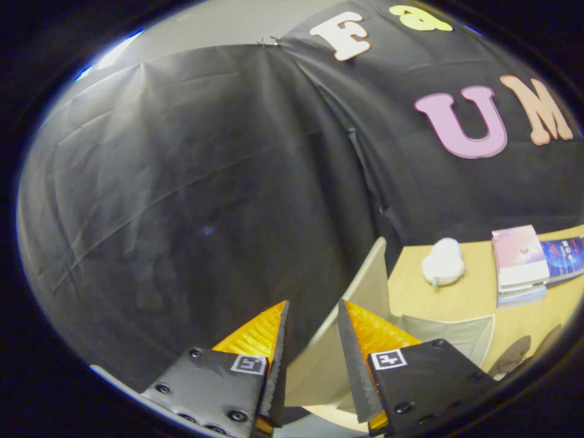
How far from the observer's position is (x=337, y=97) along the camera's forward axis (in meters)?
0.732

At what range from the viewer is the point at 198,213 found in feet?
1.357

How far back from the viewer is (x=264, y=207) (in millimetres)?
521

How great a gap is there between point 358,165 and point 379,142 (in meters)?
0.158

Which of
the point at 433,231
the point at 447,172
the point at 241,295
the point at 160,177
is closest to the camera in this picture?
the point at 160,177

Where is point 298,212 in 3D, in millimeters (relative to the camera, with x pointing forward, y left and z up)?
(587, -18, 22)

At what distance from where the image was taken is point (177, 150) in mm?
394

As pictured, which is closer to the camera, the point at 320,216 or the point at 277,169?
the point at 277,169

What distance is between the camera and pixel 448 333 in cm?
24.3

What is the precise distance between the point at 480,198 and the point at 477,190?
46 millimetres

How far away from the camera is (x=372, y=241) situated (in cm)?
78.8

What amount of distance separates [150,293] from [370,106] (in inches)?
41.38

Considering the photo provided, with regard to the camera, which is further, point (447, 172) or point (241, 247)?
point (447, 172)

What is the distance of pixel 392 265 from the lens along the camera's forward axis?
2.736 feet

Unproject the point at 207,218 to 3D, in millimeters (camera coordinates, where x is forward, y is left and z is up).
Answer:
(426, 192, 4)

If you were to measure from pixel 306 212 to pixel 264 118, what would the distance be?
0.362m

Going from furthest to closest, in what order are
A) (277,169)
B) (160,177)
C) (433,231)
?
(433,231)
(277,169)
(160,177)

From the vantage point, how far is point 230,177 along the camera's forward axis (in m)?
0.466

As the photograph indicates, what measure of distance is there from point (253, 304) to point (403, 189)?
800 mm

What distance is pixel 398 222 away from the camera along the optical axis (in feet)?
2.921

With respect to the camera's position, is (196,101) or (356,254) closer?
(196,101)

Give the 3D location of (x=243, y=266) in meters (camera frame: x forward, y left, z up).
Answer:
(0.469, 0.123, -0.133)

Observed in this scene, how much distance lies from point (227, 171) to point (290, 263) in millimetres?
333
